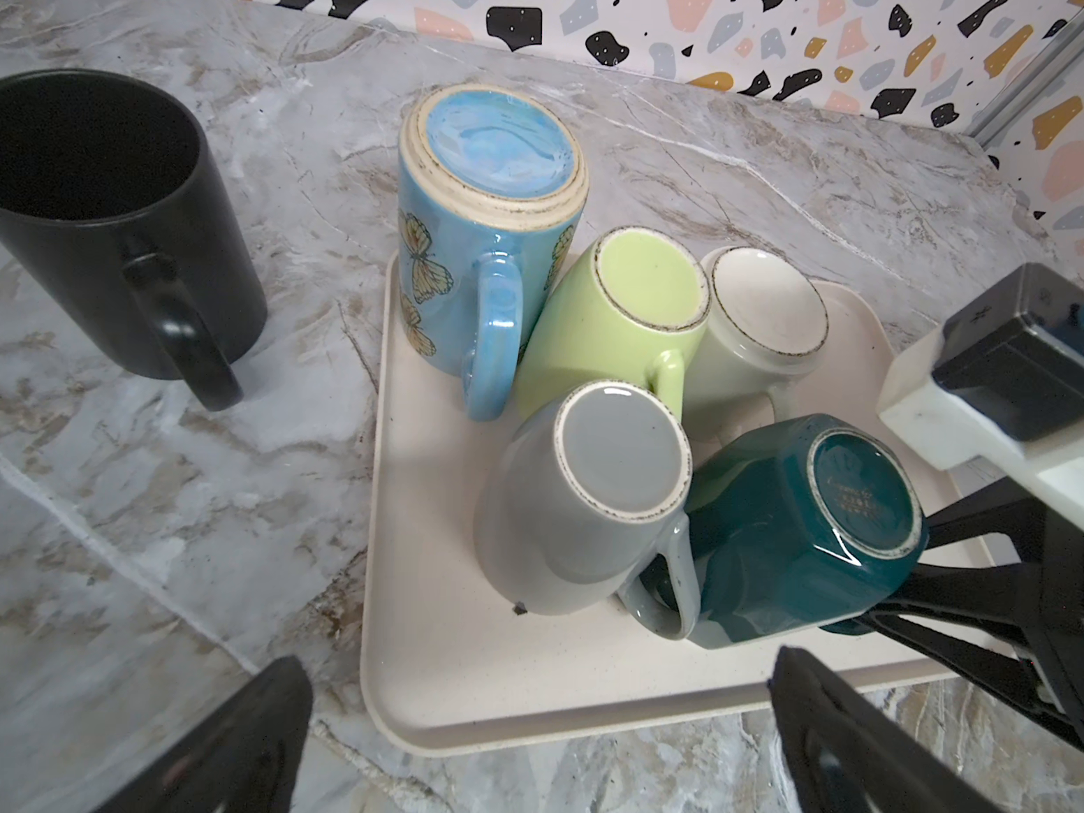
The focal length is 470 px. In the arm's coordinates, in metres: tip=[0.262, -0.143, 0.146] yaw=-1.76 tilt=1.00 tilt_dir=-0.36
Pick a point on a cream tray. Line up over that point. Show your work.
Cream tray: pixel (462, 665)
Going straight down, the gripper lands at: (467, 686)
Offset right in the picture ≈ -0.003 m
Offset up in the picture ≈ 0.007 m
Picture right, in the arm's axes = (cos(yaw), sin(yaw)) = (cos(-1.76), sin(-1.76)) = (-0.188, -0.982)
Picture up, in the arm's axes = (-sin(yaw), cos(yaw)) = (0.982, -0.188)
Move = offset right × picture right + offset up × picture up = -0.003 × (-0.188, -0.982) + 0.007 × (0.982, -0.188) = (0.007, 0.002) m
Target = tip + move = (0.262, -0.143) + (0.007, 0.002) = (0.269, -0.141) m
Length of the move = √(0.007² + 0.002²) = 0.007 m
Lined up already (within 0.02 m)? 0.007 < 0.02, so yes
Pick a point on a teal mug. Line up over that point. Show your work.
Teal mug: pixel (795, 534)
Going straight down, the gripper lands at: (467, 686)
Offset right in the picture ≈ 0.101 m
Offset up in the picture ≈ 0.043 m
Picture right, in the arm's axes = (cos(yaw), sin(yaw)) = (cos(-1.76), sin(-1.76)) = (-0.188, -0.982)
Picture up, in the arm's axes = (-sin(yaw), cos(yaw)) = (0.982, -0.188)
Move = offset right × picture right + offset up × picture up = 0.101 × (-0.188, -0.982) + 0.043 × (0.982, -0.188) = (0.023, -0.107) m
Target = tip + move = (0.262, -0.143) + (0.023, -0.107) = (0.285, -0.250) m
Length of the move = √(0.023² + (-0.107)²) = 0.109 m
Lined up already (within 0.02 m)? 0.109 ≥ 0.02, so no
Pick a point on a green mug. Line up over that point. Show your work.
Green mug: pixel (606, 323)
Going straight down, the gripper lands at: (467, 686)
Offset right in the picture ≈ 0.036 m
Offset up in the picture ≈ 0.121 m
Picture right, in the arm's axes = (cos(yaw), sin(yaw)) = (cos(-1.76), sin(-1.76)) = (-0.188, -0.982)
Picture up, in the arm's axes = (-sin(yaw), cos(yaw)) = (0.982, -0.188)
Move = offset right × picture right + offset up × picture up = 0.036 × (-0.188, -0.982) + 0.121 × (0.982, -0.188) = (0.112, -0.058) m
Target = tip + move = (0.262, -0.143) + (0.112, -0.058) = (0.374, -0.201) m
Length of the move = √(0.112² + (-0.058)²) = 0.126 m
Lined up already (within 0.02 m)? 0.126 ≥ 0.02, so no
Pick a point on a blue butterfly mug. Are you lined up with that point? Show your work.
Blue butterfly mug: pixel (484, 265)
Going straight down, the gripper lands at: (467, 686)
Offset right in the picture ≈ -0.015 m (measured in the arm's xy plane; from this camera angle, the point appears right of the landing spot)
Offset up in the picture ≈ 0.141 m
Picture right, in the arm's axes = (cos(yaw), sin(yaw)) = (cos(-1.76), sin(-1.76)) = (-0.188, -0.982)
Picture up, in the arm's axes = (-sin(yaw), cos(yaw)) = (0.982, -0.188)
Move = offset right × picture right + offset up × picture up = -0.015 × (-0.188, -0.982) + 0.141 × (0.982, -0.188) = (0.141, -0.012) m
Target = tip + move = (0.262, -0.143) + (0.141, -0.012) = (0.403, -0.155) m
Length of the move = √(0.141² + (-0.012)²) = 0.142 m
Lined up (within 0.02 m)? 0.142 ≥ 0.02, so no
